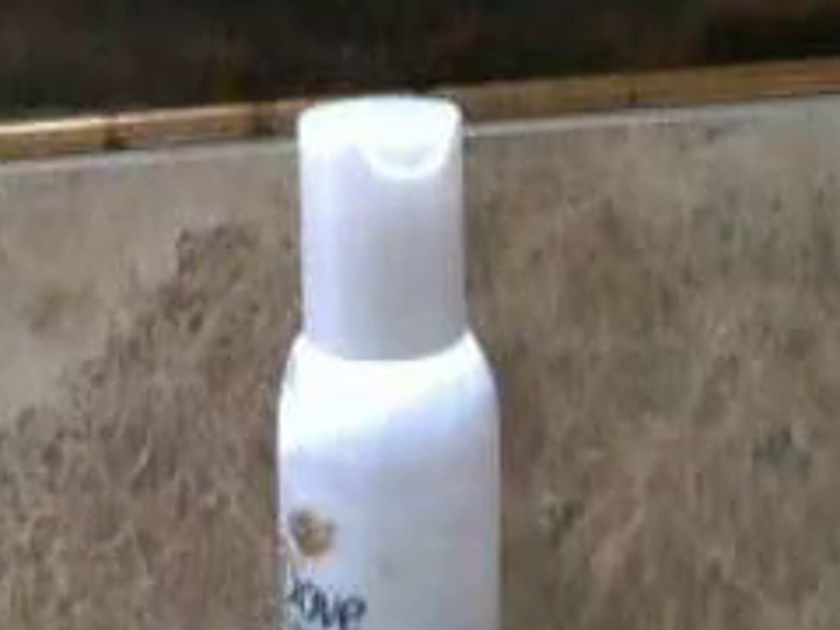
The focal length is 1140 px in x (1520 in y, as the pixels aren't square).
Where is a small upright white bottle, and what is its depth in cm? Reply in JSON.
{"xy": [386, 481], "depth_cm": 18.4}
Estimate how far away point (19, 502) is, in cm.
29.0
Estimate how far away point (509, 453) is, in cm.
28.3
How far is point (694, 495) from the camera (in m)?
0.28
